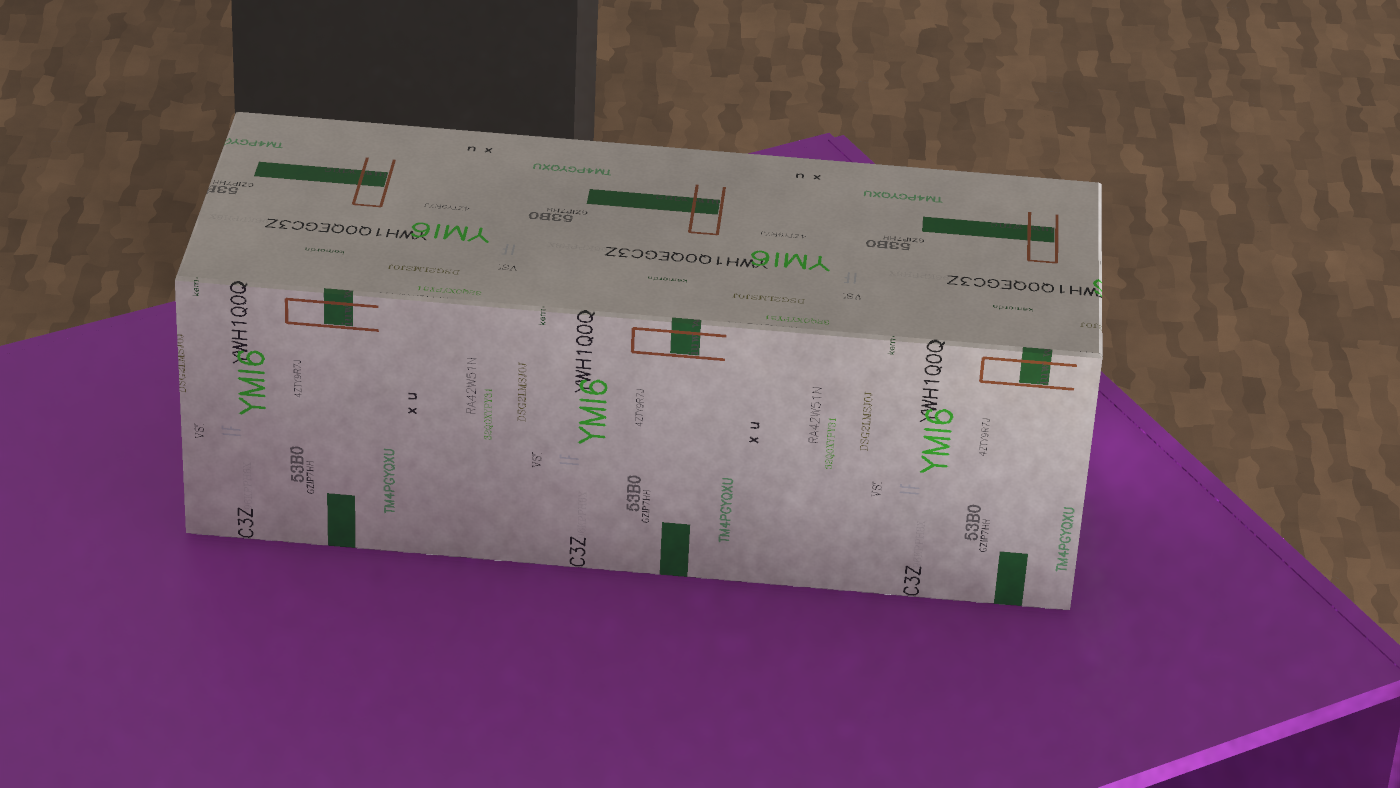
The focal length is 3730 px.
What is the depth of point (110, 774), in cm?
81.2
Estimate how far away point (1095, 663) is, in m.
0.858
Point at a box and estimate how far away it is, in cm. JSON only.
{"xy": [642, 359], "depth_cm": 84.2}
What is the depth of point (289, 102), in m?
2.561
